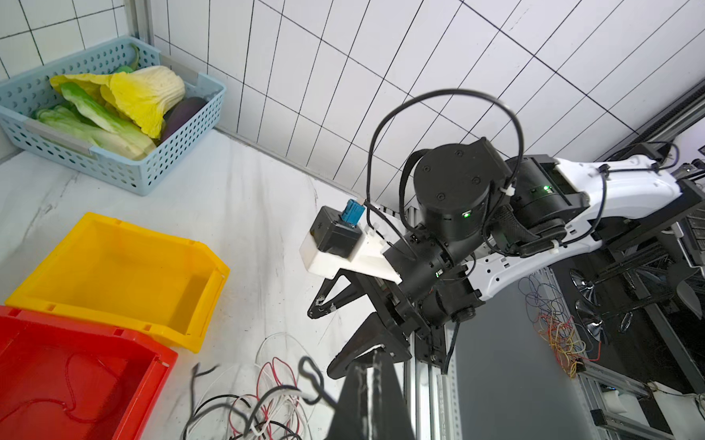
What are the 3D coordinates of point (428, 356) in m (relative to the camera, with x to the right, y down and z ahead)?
(0.149, 0.249, 0.521)

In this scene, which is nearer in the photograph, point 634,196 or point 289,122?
point 634,196

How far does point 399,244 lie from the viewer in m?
0.26

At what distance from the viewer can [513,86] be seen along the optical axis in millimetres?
530

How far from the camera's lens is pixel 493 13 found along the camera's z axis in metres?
0.46

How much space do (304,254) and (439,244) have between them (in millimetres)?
122

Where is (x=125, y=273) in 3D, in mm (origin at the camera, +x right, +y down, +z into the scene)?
(-322, 71, 383)

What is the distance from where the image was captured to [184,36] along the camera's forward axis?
56.0 centimetres

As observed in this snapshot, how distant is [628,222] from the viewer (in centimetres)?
36.2

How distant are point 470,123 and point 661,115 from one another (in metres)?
0.36

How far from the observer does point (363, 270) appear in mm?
219

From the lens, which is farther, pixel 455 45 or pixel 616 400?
pixel 616 400

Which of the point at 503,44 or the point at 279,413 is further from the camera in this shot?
the point at 503,44

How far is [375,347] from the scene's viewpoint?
24.3 centimetres

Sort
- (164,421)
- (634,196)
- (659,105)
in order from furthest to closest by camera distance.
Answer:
(659,105), (164,421), (634,196)

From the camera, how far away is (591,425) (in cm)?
61.8

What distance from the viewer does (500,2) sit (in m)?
0.45

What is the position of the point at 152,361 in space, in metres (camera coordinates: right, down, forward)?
(-0.232, 0.154, 0.313)

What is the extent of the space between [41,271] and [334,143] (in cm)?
53.0

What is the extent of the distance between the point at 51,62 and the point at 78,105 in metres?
0.11

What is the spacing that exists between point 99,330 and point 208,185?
0.30 m

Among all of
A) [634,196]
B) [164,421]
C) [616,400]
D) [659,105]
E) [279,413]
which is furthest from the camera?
[616,400]

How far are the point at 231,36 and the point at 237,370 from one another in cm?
57.9
